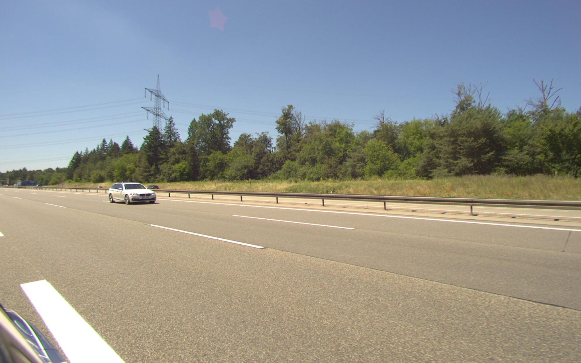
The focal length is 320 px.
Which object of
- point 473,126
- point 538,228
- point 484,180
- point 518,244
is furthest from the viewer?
point 473,126

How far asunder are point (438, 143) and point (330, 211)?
49.2 metres

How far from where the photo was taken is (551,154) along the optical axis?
144ft

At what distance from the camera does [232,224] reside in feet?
37.4

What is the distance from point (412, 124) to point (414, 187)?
36.0 metres

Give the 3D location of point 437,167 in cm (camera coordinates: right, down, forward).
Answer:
(2757, -257, 6012)

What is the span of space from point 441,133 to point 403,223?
178 feet

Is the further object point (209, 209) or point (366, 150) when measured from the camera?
point (366, 150)

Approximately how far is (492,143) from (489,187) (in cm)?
2355

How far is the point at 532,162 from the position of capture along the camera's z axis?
47470 millimetres

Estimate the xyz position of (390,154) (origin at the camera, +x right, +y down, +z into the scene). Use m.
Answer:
(18.82, -4.91, 59.83)

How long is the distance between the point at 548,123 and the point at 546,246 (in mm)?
50206

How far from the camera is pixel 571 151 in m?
37.3

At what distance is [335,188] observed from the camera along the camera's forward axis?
45724 mm

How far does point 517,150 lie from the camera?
155ft

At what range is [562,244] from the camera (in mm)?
7223

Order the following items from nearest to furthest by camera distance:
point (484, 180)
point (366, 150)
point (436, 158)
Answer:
point (484, 180) → point (436, 158) → point (366, 150)

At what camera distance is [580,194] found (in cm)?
2761

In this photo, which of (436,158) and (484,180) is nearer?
(484,180)

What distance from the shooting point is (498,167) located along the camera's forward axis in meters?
46.4

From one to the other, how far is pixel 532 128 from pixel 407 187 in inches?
943

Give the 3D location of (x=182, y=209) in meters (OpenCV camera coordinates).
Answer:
(-6.17, 1.54, 18.13)

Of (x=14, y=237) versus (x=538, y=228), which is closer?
(x=14, y=237)
